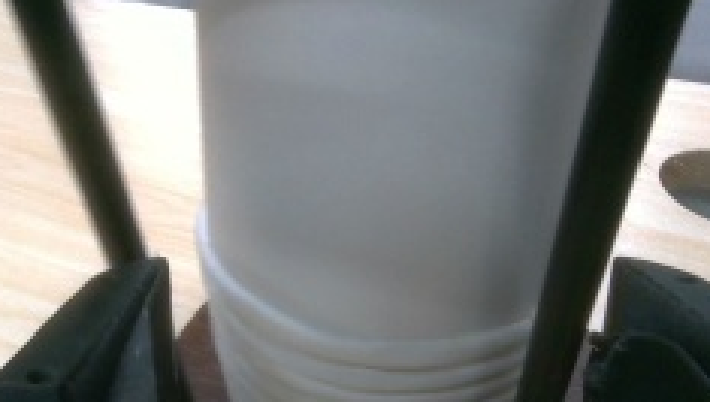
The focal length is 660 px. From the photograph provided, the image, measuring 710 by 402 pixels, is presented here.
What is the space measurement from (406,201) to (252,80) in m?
0.025

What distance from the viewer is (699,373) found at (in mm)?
74

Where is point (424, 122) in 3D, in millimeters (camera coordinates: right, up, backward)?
(8, 9, -81)

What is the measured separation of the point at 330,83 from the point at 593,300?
0.134 ft

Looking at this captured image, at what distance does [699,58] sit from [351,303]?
201.6 centimetres

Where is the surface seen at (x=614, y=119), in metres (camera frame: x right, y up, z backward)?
(0.025, 0.008, -0.066)

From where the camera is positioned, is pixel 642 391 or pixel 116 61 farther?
pixel 116 61

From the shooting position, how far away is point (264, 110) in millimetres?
87

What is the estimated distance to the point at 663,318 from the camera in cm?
8.1

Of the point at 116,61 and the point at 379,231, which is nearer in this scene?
the point at 379,231

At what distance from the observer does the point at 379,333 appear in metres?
0.097

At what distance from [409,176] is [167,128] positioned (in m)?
0.208

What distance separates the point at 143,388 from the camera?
72 millimetres

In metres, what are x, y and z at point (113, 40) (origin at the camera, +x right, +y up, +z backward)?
(-0.127, 0.083, -0.346)

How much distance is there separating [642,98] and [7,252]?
202mm

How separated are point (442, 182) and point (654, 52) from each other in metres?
0.030

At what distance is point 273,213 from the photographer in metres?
0.094

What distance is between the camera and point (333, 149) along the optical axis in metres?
0.085

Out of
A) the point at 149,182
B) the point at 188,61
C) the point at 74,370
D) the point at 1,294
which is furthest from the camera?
the point at 188,61

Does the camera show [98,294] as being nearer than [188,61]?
Yes

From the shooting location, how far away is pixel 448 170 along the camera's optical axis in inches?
3.31

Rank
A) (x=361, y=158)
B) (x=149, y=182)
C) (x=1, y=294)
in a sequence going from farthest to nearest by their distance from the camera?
(x=149, y=182) > (x=1, y=294) > (x=361, y=158)

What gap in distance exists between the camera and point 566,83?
8.4cm
